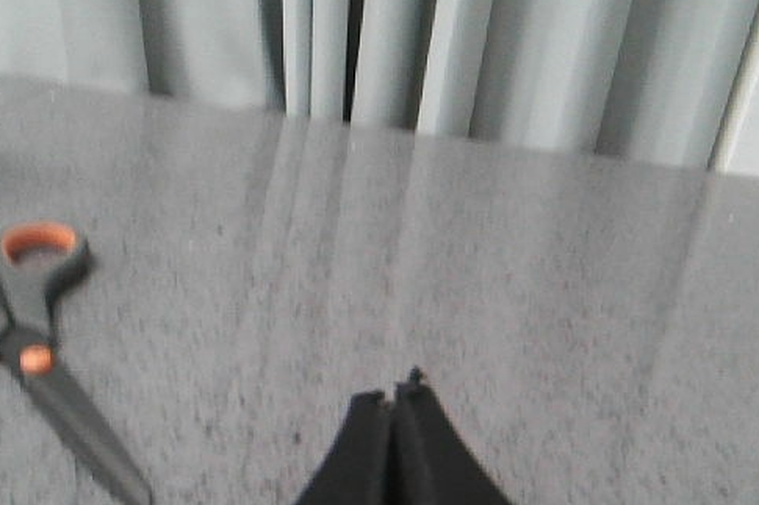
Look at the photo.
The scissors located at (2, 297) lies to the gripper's left.
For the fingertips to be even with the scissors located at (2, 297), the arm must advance 7 in.
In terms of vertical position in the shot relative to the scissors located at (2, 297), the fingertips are further down.
